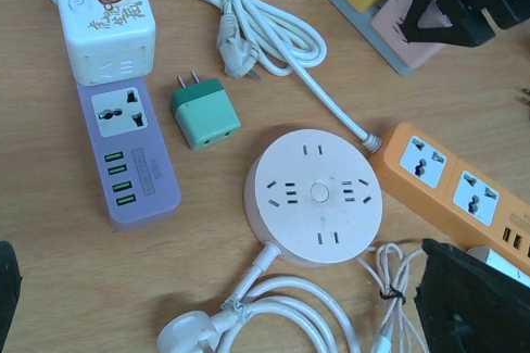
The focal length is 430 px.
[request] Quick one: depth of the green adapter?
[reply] 32.3 cm
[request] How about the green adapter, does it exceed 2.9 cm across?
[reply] yep
